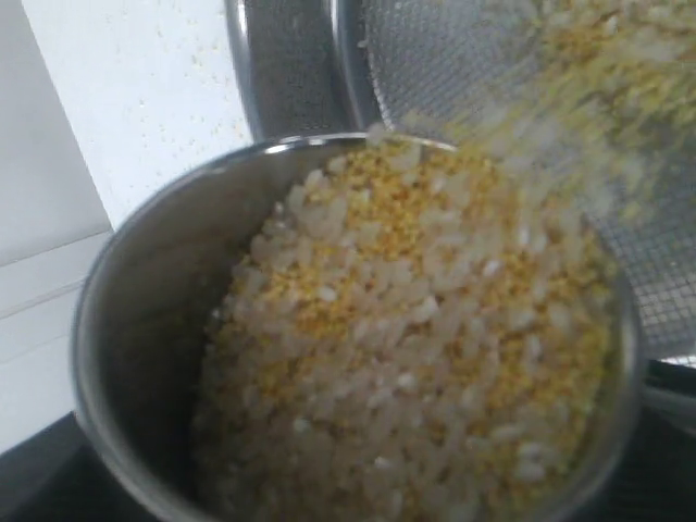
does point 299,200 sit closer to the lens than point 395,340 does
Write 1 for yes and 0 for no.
0
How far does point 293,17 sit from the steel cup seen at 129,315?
4.5 in
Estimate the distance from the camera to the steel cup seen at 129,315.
3.4 in
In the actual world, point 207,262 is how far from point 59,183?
31.2 in
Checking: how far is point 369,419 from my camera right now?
3.0 in
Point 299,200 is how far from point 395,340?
1.4 in
